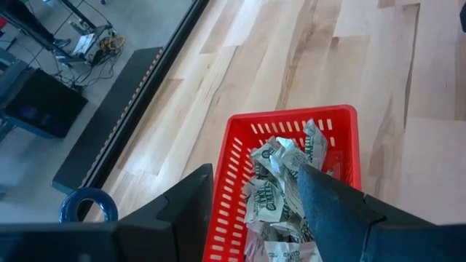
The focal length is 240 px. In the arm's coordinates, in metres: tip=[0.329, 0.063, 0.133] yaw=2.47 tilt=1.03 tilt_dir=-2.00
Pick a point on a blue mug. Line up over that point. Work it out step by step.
Blue mug: pixel (88, 206)
Spot straight below the gripper: (293, 224)
Offset right in the picture: about -0.296 m
Offset up in the picture: about 0.065 m
Picture right, in the arm's axes = (cos(yaw), sin(yaw)) = (cos(2.47), sin(2.47)) = (-0.783, 0.622)
Picture up, in the arm's axes = (-sin(yaw), cos(yaw)) = (-0.622, -0.783)
Move = offset right * picture right + offset up * picture up = -0.296 * (-0.783, 0.622) + 0.065 * (-0.622, -0.783) = (0.191, -0.235) m
Target = tip + move = (0.329, 0.063) + (0.191, -0.235) = (0.520, -0.172) m
Length of the move = sqrt(0.191^2 + (-0.235)^2) = 0.303 m
Lined up to begin with (within 0.02 m)? 0.303 >= 0.02, so no
